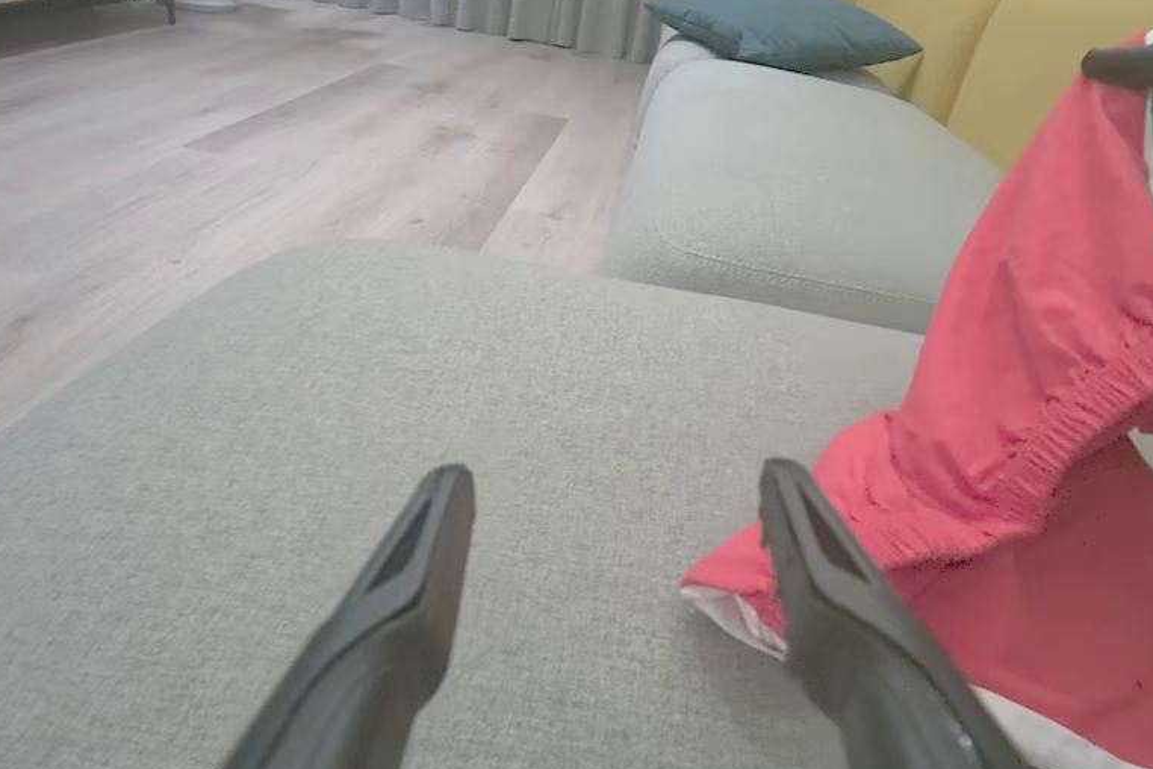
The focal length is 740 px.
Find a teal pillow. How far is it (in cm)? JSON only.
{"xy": [763, 23], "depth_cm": 155.9}
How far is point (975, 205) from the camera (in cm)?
80.4
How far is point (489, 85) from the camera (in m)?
2.555
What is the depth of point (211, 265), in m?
1.169
